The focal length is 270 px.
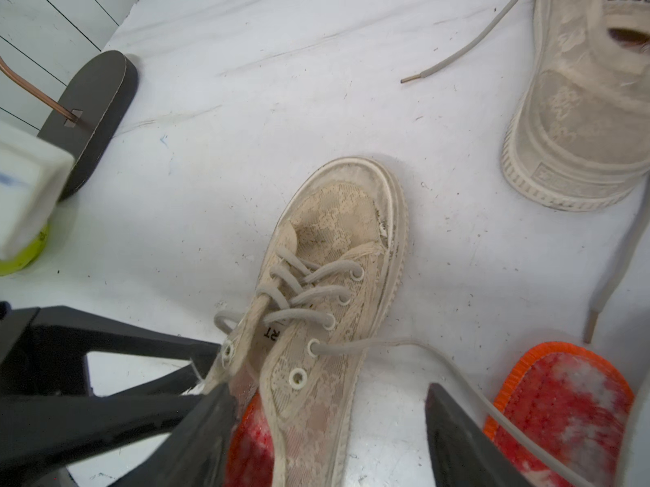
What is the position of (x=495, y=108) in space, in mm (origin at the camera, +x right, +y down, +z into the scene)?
(142, -105, 225)

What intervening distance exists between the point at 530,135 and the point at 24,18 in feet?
2.168

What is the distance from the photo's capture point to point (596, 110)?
5.47 inches

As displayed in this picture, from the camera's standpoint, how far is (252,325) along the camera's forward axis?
144 mm

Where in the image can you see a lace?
(393, 344)

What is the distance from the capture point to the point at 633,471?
13.0 cm

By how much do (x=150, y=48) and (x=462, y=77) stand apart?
0.449 metres

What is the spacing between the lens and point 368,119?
0.258 metres

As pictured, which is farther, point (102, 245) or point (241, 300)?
point (102, 245)

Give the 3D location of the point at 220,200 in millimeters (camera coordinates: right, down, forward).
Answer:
(-108, -41, 283)

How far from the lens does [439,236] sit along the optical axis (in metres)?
0.207

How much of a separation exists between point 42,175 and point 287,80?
279 mm

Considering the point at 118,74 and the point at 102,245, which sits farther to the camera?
the point at 118,74

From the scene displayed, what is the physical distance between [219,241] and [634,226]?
1.041 feet

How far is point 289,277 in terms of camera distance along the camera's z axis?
0.161 meters

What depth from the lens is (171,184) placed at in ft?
1.021

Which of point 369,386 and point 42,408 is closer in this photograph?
point 42,408

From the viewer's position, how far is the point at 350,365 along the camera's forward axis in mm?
156
